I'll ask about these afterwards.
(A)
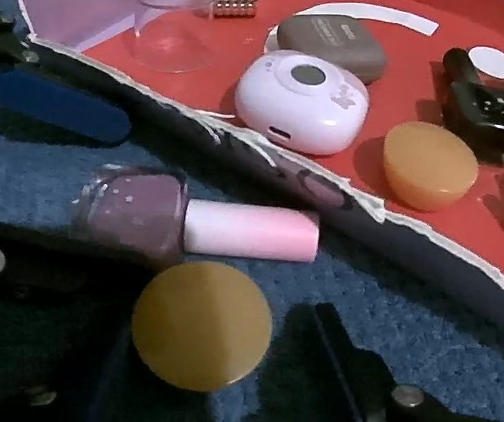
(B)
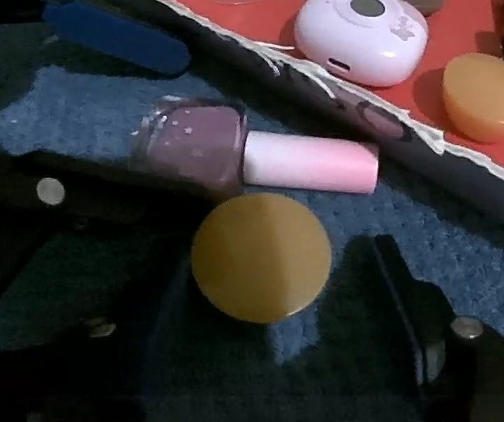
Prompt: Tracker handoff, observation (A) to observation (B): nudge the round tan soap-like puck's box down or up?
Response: up

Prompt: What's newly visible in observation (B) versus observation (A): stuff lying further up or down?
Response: down

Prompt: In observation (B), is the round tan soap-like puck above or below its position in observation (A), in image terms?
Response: above

